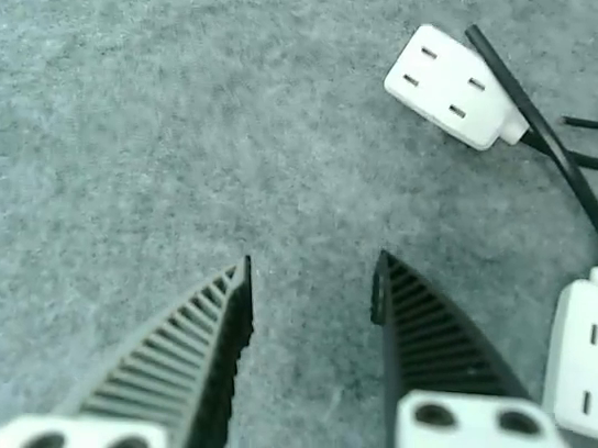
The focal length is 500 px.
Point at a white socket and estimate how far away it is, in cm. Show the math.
Position in the image: (452, 86)
Edges: (401, 53), (525, 133)
Apparent span = sqrt((525 - 401)^2 + (133 - 53)^2) = 148 px
Physical span: about 5.7 cm
Distance from the camera = focal length * physical span / apparent span = 500 * 5.7 / 148 = 19.3 cm
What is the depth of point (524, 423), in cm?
7.6
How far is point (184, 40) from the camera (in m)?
0.22
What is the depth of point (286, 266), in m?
0.19
